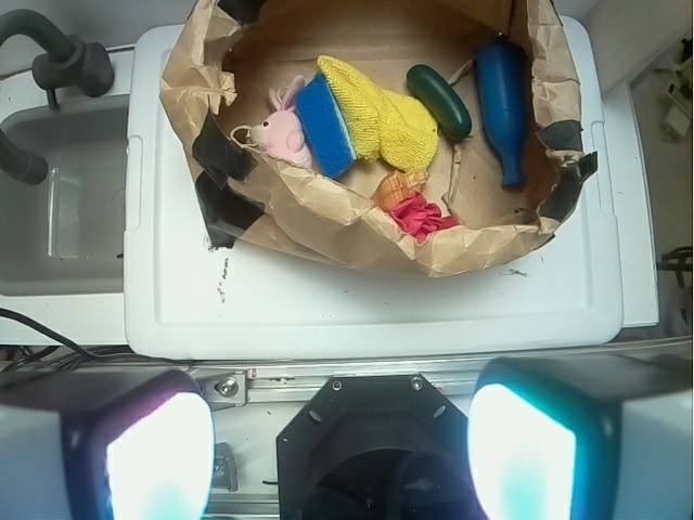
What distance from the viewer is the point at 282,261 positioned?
29.5 centimetres

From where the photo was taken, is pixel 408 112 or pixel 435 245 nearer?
pixel 435 245

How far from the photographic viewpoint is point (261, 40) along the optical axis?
0.968ft

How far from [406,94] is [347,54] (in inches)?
2.42

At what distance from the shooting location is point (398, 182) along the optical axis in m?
0.275

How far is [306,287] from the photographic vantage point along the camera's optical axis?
0.961ft

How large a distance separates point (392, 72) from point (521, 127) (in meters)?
0.115

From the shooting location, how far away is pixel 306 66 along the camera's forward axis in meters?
0.300

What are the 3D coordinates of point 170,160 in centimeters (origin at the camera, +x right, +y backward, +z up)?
(-13.7, -30.3, 9.0)

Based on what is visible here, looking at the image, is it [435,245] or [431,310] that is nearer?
[435,245]

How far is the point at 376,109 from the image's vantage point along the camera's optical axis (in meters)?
0.269

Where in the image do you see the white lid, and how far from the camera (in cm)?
[358,302], 29.1 cm

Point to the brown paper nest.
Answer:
(325,222)

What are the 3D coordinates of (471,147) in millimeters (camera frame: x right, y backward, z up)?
(118, -294, 98)

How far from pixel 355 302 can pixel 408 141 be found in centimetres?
13.4

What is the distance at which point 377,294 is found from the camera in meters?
0.291

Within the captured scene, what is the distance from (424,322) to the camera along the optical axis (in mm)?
289

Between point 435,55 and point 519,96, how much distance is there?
0.079 metres
